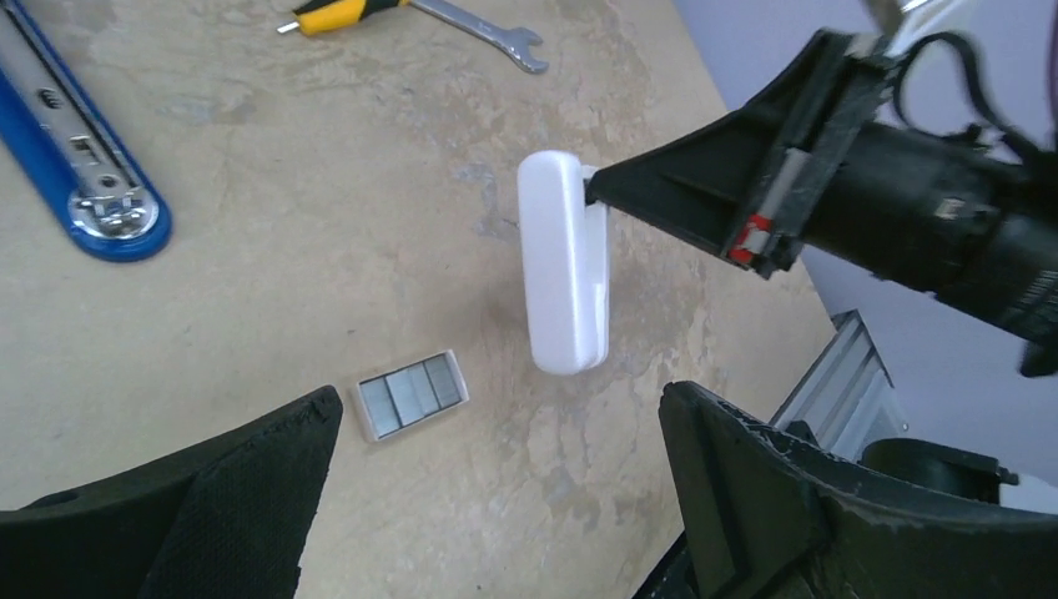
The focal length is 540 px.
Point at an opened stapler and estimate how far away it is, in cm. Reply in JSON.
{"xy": [564, 263], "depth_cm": 23.7}
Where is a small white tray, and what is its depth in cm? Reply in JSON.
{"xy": [368, 426], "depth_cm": 25.8}
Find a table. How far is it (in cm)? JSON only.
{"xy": [312, 201], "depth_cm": 28.1}
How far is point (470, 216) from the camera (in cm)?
33.7
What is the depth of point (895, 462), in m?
0.33
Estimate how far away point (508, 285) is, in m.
0.34
